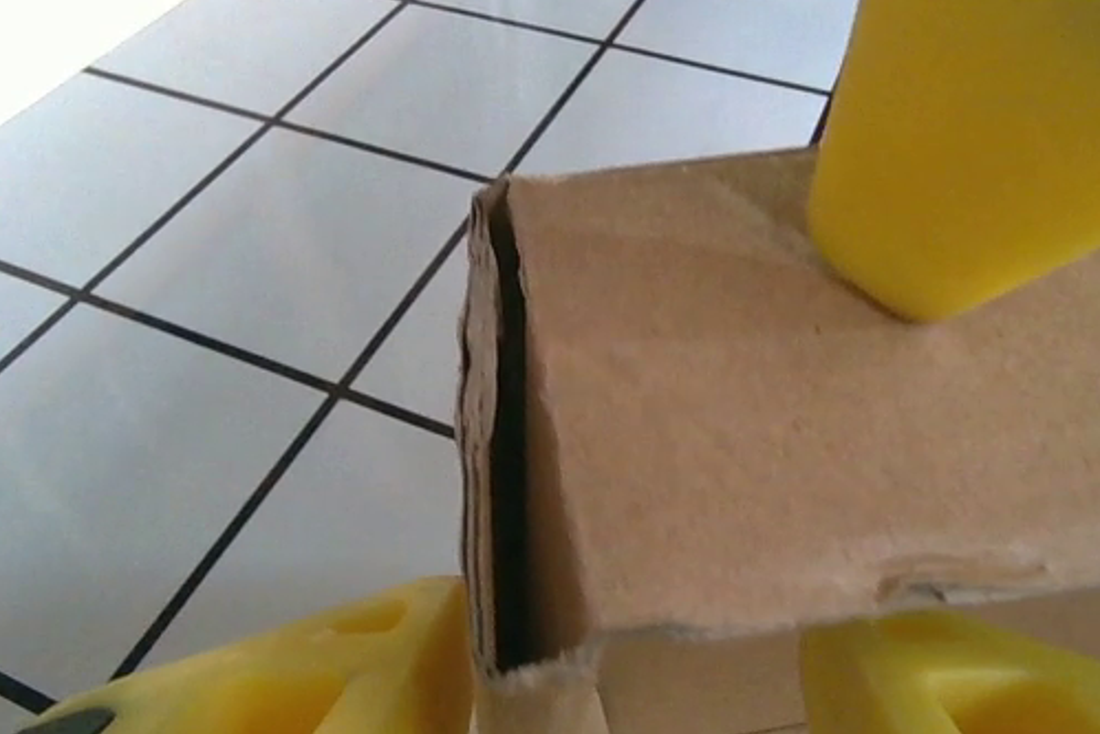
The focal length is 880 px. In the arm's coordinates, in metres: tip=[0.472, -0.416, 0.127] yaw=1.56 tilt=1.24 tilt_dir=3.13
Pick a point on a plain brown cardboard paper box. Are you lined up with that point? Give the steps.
Plain brown cardboard paper box: at (719, 457)
Where the gripper would land, going straight down: (637, 624)
Error right in the image: about 0.007 m
Error up in the image: about -0.002 m
Image right, in the arm's axes = (cos(yaw), sin(yaw)) = (cos(1.56), sin(1.56)) = (0.011, 1.000)
Image up, in the arm's axes = (-sin(yaw), cos(yaw)) = (-1.000, 0.011)
Move = error right * image right + error up * image up = 0.007 * (0.011, 1.000) + (-0.002) * (-1.000, 0.011) = (0.002, 0.007) m
New position = tip + move = (0.472, -0.416) + (0.002, 0.007) = (0.474, -0.409) m
Length of the move = sqrt(0.002^2 + 0.007^2) = 0.007 m
Lined up (within 0.02 m)? 0.007 < 0.02, so yes
